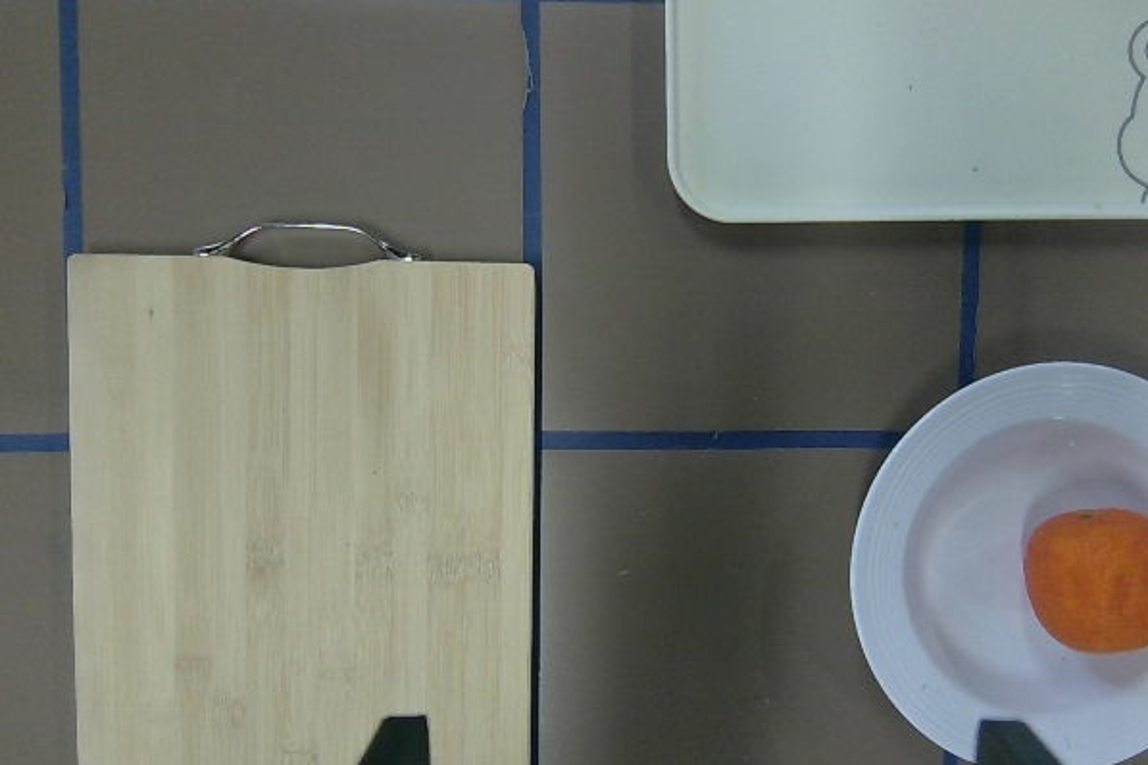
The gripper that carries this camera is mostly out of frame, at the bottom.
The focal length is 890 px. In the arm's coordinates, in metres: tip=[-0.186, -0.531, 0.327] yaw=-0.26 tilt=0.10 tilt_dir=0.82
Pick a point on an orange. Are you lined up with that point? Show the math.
Orange: at (1104, 585)
Where the gripper would land: (620, 523)
Error right in the image ≈ 0.234 m
Error up in the image ≈ -0.028 m
Image right, in the arm's axes = (cos(yaw), sin(yaw)) = (cos(-0.26), sin(-0.26)) = (0.966, -0.257)
Image up, in the arm's axes = (-sin(yaw), cos(yaw)) = (0.257, 0.966)
Move = error right × image right + error up × image up = 0.234 × (0.966, -0.257) + (-0.028) × (0.257, 0.966) = (0.219, -0.087) m
New position = tip + move = (-0.186, -0.531) + (0.219, -0.087) = (0.033, -0.618) m
Distance to move = √(0.219² + (-0.087)²) = 0.236 m
Lined up (within 0.02 m)? 0.236 ≥ 0.02, so no
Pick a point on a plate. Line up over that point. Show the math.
Plate: at (1035, 441)
Where the gripper would land: (620, 523)
Error right in the image ≈ 0.223 m
Error up in the image ≈ 0.042 m
Image right, in the arm's axes = (cos(yaw), sin(yaw)) = (cos(-0.26), sin(-0.26)) = (0.966, -0.257)
Image up, in the arm's axes = (-sin(yaw), cos(yaw)) = (0.257, 0.966)
Move = error right × image right + error up × image up = 0.223 × (0.966, -0.257) + 0.042 × (0.257, 0.966) = (0.226, -0.017) m
New position = tip + move = (-0.186, -0.531) + (0.226, -0.017) = (0.040, -0.548) m
Distance to move = √(0.226² + (-0.017)²) = 0.227 m
Lined up before moving (within 0.02 m)? 0.227 ≥ 0.02, so no
